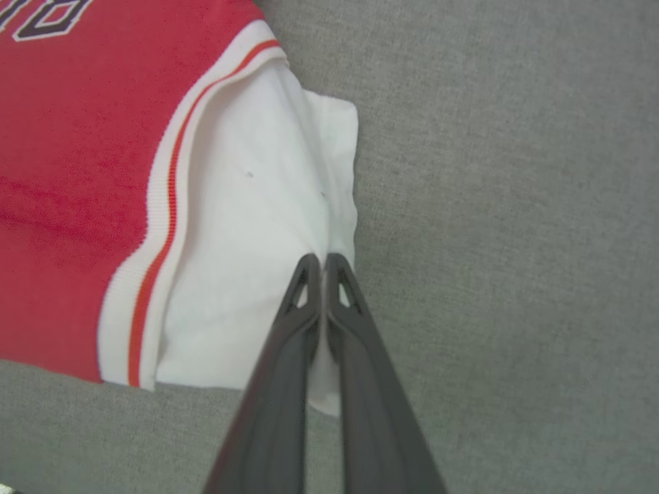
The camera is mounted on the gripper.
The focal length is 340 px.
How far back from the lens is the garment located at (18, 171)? The depth is 13.6 centimeters.
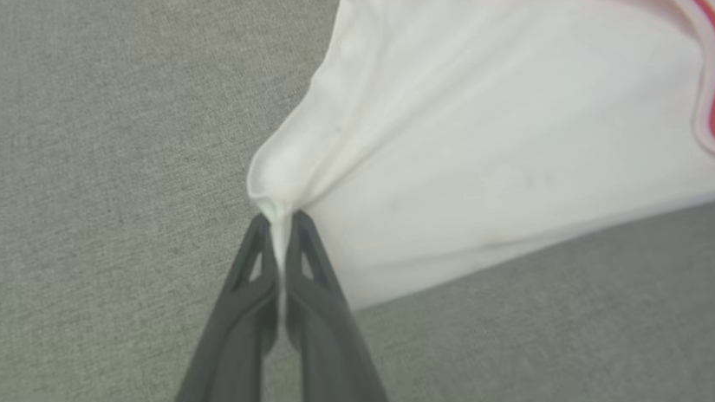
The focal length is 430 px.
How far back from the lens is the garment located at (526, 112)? The depth is 17.2 centimeters.
